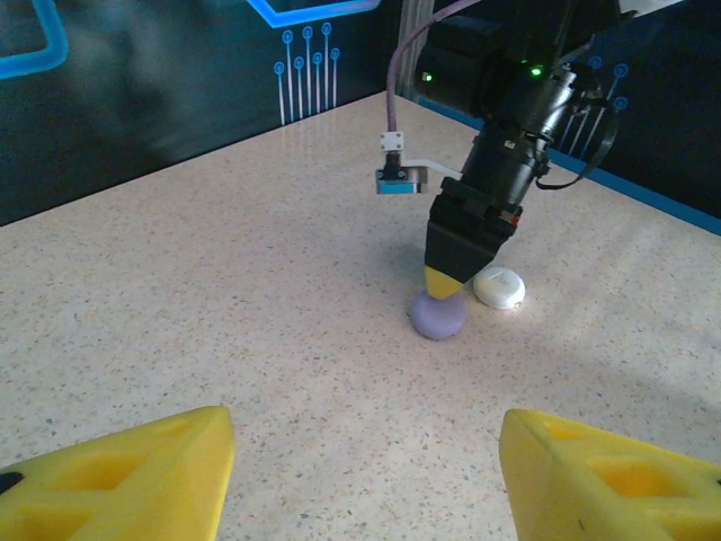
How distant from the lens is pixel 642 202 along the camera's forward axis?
61.3cm

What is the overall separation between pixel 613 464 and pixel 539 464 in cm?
1.1

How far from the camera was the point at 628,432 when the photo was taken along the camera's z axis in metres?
0.342

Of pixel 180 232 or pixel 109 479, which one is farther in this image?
pixel 180 232

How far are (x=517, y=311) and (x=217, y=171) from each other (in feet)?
1.342

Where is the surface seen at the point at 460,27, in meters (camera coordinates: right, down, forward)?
(0.078, -0.189, 0.340)

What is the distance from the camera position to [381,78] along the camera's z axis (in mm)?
796

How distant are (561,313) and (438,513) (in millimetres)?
235

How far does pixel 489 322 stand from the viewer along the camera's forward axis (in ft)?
1.366

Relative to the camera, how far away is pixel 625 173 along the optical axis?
0.645m

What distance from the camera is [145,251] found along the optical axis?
0.456 meters

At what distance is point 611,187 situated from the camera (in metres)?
0.637

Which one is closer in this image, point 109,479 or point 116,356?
point 109,479

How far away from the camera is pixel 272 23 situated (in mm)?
585

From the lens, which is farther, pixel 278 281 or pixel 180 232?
pixel 180 232

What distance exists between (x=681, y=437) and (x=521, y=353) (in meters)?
0.133

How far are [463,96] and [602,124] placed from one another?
0.396m

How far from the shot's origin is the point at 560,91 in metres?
0.322

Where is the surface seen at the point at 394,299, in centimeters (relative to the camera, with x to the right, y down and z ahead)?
(3.4, 2.9, 43.1)

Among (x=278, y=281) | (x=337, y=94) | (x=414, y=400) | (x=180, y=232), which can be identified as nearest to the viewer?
(x=414, y=400)

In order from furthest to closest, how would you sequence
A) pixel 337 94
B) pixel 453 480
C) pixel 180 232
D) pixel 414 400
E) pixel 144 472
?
pixel 337 94
pixel 180 232
pixel 414 400
pixel 453 480
pixel 144 472

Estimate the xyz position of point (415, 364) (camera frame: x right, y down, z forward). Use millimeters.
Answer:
(47, 81, 377)

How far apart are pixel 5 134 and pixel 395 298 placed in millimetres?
425
